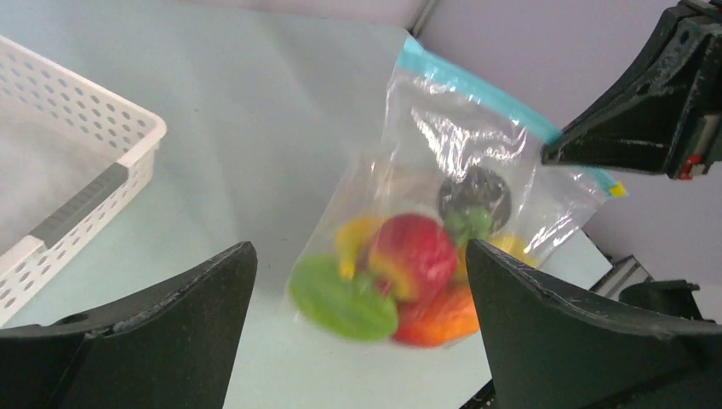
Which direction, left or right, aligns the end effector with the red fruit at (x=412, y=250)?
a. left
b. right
b
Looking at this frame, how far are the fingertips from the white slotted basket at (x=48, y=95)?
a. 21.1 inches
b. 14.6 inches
b
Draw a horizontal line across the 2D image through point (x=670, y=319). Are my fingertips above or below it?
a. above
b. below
a
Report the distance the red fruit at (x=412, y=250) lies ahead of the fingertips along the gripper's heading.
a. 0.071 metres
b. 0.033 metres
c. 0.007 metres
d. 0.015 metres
a
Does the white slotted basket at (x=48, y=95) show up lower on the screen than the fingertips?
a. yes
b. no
b
